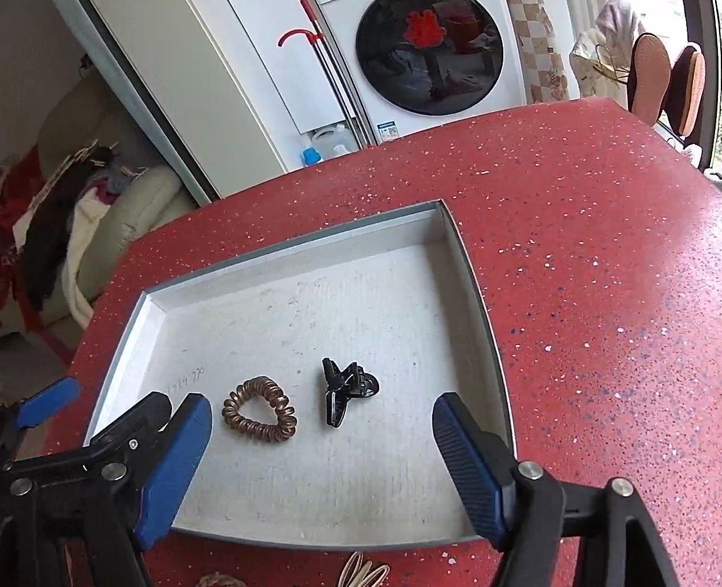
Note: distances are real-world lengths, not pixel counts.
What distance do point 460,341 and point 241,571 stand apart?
0.189 m

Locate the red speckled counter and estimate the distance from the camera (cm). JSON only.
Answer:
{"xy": [618, 288], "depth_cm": 19.2}

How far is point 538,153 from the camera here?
12.06 inches

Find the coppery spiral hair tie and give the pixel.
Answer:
(260, 418)

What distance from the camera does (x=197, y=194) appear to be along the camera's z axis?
112.7cm

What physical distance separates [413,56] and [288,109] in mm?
503

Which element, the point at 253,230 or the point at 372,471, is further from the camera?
the point at 253,230

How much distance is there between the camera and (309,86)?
111.4 cm

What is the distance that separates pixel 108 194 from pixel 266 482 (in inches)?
45.26

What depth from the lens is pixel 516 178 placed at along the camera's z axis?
292 millimetres

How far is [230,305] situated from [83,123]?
155.4 cm

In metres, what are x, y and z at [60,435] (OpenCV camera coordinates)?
(-0.333, 0.160, 0.268)

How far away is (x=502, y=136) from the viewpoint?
0.343 meters

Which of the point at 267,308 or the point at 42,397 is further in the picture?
the point at 267,308

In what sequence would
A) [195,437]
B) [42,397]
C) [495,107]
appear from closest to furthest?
[195,437]
[42,397]
[495,107]

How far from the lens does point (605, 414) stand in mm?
150

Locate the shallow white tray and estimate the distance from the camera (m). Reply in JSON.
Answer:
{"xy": [468, 283], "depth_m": 0.202}

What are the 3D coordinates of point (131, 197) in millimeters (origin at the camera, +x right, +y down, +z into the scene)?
(-682, -301, 881)

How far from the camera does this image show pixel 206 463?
199 millimetres

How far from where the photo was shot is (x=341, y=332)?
0.239m
